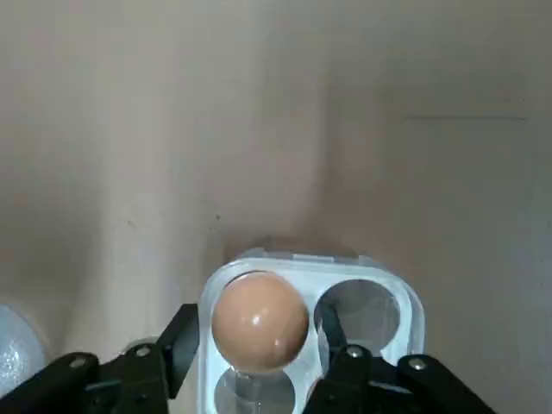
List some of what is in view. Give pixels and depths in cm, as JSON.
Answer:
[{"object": "egg", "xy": [258, 321], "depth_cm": 13.8}]

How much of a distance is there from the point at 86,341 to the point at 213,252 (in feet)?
0.319

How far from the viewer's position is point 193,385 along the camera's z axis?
0.654 ft

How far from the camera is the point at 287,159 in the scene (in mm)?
180

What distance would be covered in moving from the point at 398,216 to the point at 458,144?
4.8 centimetres

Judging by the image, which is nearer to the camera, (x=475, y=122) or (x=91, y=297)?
(x=475, y=122)

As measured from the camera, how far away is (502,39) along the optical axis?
0.167 meters

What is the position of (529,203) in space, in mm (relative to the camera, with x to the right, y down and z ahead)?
(132, -5, 174)

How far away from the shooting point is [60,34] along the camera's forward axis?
181 mm

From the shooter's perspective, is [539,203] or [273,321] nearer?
[273,321]

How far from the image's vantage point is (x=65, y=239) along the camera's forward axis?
19.4cm

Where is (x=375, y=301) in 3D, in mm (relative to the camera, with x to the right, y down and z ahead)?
(49, 45, 166)

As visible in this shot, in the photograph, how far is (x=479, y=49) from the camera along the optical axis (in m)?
0.168

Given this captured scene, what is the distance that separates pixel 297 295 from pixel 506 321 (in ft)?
0.402

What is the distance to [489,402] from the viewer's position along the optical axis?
0.187m

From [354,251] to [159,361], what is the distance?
0.379ft

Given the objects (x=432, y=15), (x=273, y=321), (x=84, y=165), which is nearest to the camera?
(x=273, y=321)

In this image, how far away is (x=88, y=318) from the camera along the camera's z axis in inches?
7.79
